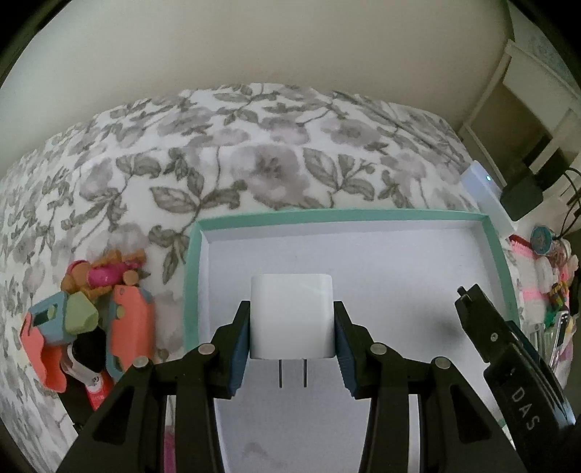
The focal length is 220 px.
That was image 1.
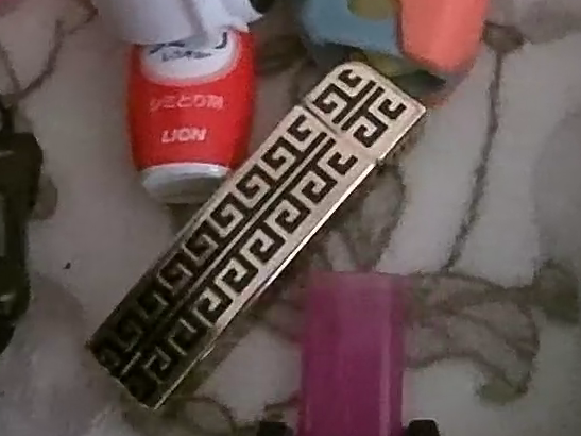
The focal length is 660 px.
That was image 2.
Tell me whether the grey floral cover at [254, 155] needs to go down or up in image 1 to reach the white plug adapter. down
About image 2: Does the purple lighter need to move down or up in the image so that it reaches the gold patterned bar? up
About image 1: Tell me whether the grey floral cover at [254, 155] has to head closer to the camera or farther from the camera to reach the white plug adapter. closer
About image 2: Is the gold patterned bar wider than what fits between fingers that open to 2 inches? nope
